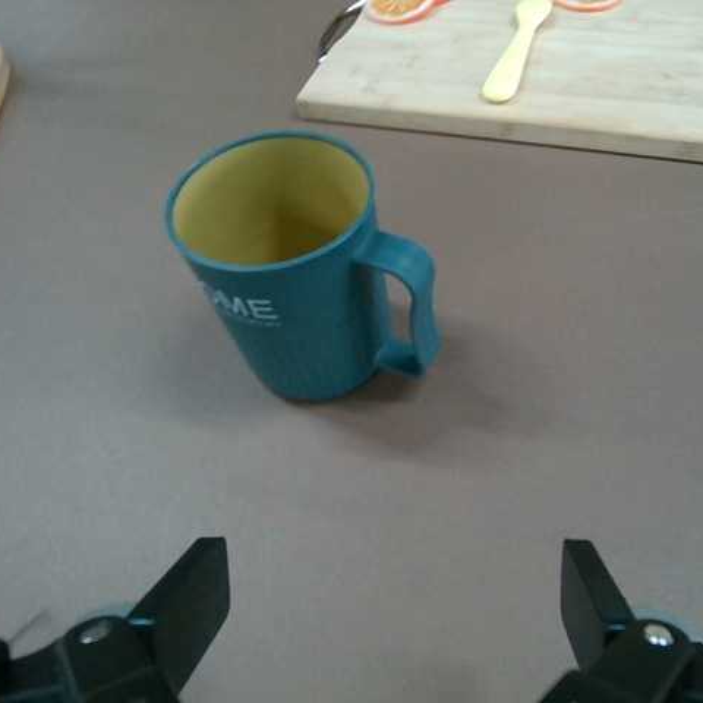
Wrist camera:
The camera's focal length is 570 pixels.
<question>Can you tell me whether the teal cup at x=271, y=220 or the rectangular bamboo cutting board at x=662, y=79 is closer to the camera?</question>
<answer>teal cup</answer>
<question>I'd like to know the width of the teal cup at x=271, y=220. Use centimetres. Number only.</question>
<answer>7.5</answer>
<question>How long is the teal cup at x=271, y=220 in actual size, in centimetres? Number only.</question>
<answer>12.0</answer>
